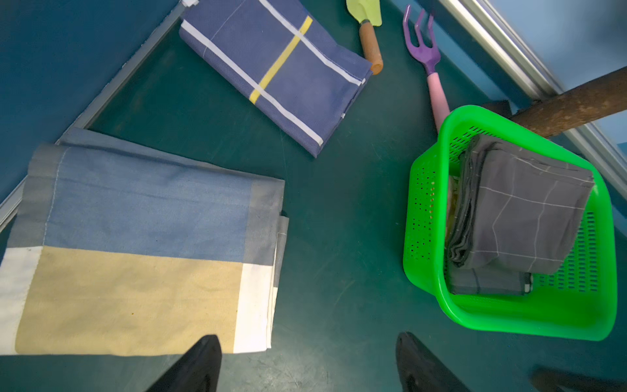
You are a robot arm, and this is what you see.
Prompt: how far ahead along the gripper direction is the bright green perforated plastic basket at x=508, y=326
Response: 10.5 cm

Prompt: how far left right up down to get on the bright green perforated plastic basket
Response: 23.4 cm right, 15.1 cm down

